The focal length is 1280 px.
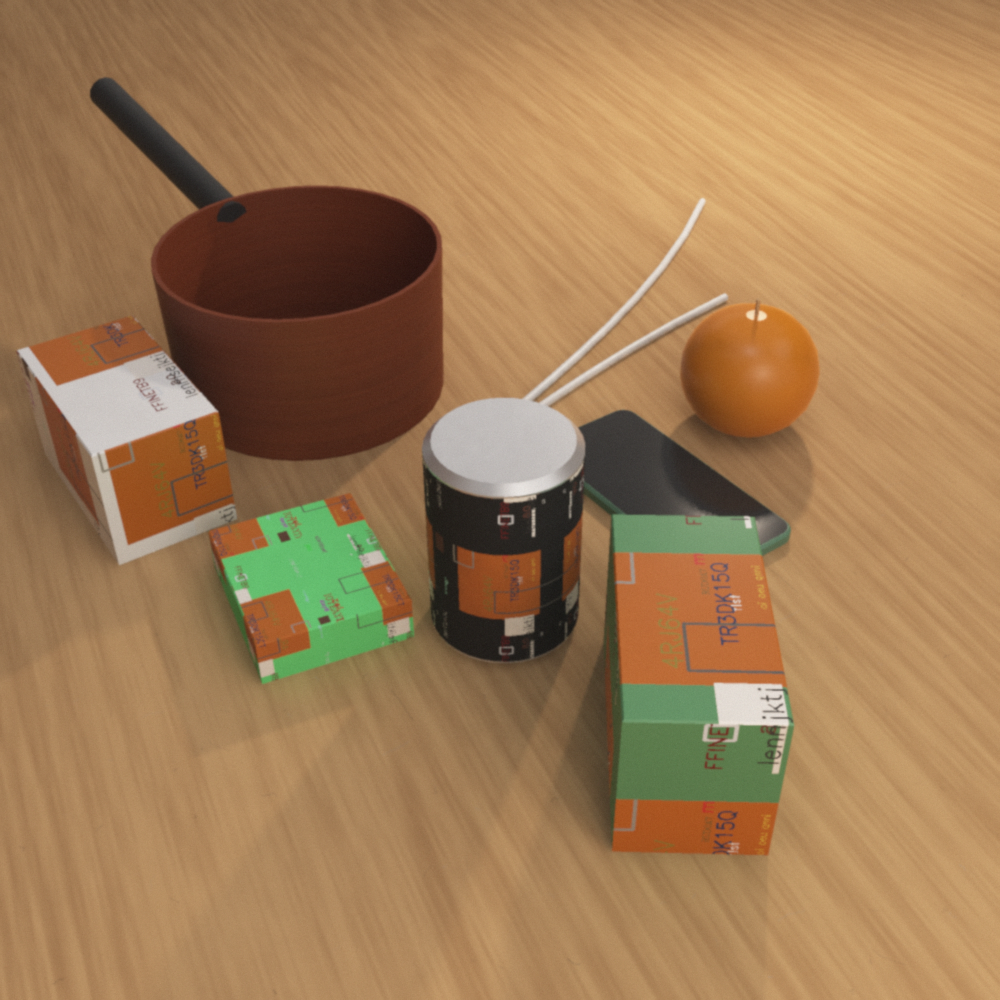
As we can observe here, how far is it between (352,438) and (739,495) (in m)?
0.224

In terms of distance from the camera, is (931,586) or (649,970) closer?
(649,970)

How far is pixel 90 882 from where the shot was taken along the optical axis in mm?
527

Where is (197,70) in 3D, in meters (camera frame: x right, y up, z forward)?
(-0.293, 0.417, 1.246)

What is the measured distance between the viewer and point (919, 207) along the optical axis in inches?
39.50

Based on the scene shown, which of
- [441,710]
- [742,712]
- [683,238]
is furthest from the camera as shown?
[683,238]

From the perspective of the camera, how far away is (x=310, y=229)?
0.837m

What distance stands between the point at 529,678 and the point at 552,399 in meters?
0.231

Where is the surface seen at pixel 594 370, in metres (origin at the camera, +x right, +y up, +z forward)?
(0.060, 0.082, 0.816)

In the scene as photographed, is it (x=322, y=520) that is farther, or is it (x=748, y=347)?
(x=748, y=347)

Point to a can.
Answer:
[504,528]

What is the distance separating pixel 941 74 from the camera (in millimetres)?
1224

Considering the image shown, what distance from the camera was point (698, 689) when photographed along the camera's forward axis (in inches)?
19.58

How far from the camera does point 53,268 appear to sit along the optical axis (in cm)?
93.6

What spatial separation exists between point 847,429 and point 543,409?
257 mm

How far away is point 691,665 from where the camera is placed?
0.507 metres

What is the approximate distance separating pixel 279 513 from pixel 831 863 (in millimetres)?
322

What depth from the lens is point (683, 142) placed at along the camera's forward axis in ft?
3.622
